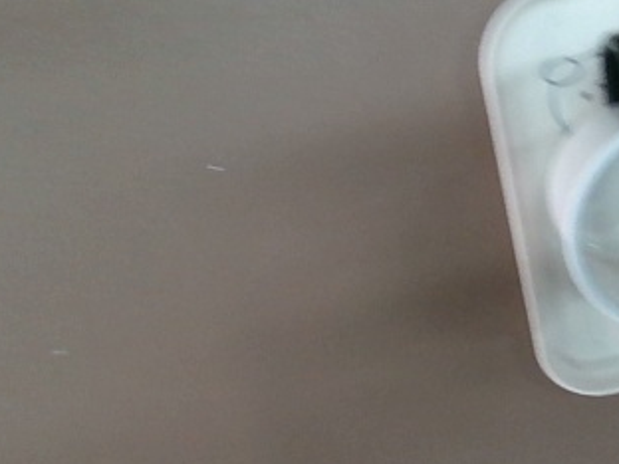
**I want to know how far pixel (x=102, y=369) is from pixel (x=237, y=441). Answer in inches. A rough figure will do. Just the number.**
3

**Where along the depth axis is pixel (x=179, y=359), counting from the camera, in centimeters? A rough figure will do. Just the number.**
45

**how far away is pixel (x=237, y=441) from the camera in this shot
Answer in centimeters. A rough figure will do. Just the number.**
46

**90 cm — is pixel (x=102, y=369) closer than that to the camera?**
Yes

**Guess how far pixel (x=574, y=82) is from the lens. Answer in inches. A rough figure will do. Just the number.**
15

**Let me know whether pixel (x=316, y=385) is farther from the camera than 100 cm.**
No

